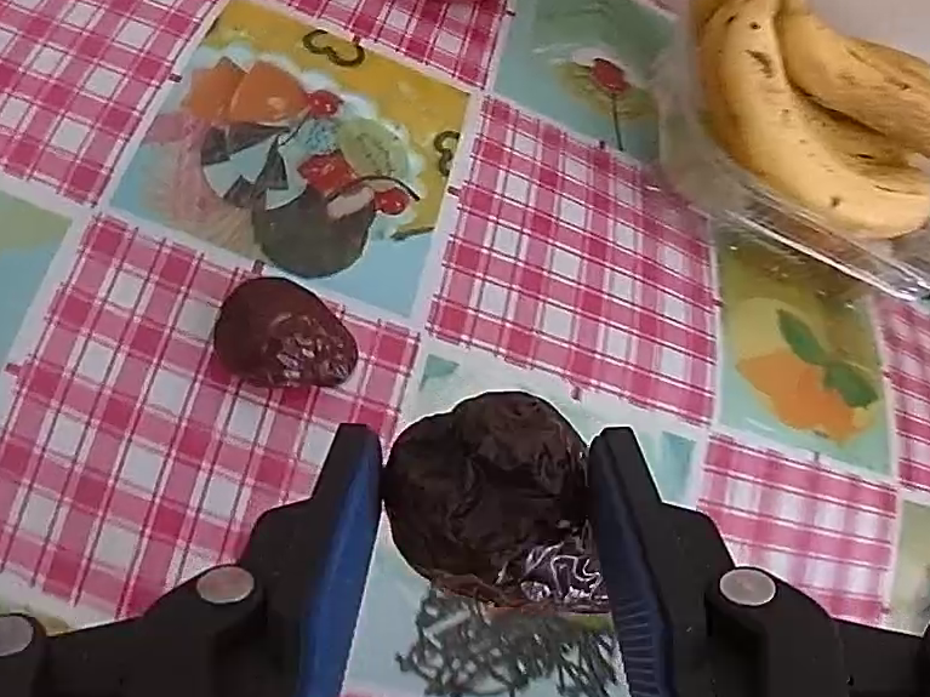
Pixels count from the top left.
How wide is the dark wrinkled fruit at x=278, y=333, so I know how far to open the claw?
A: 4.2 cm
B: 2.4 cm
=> A
